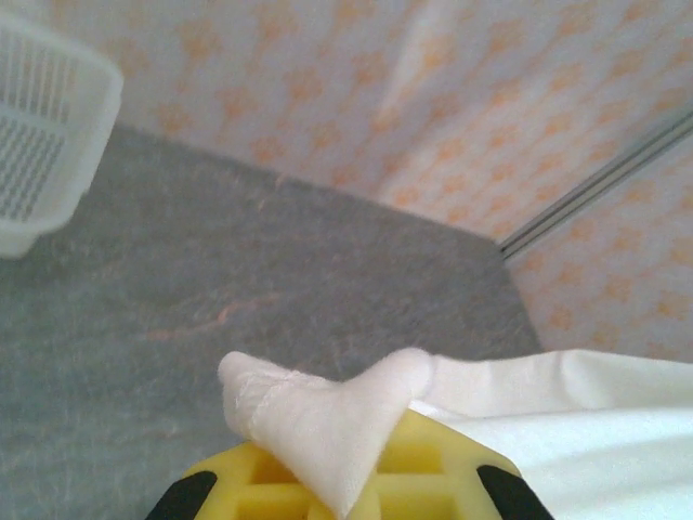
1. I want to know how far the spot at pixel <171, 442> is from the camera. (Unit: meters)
That's 0.402 m.
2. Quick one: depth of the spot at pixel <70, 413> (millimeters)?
Roughly 372 mm.
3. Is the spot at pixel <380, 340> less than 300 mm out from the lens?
no
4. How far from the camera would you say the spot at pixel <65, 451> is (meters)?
The depth is 0.356 m.
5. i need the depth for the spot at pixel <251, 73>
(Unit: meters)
Around 0.557 m.
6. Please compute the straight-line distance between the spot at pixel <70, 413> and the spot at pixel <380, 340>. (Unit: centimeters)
Close to 38.7 cm.
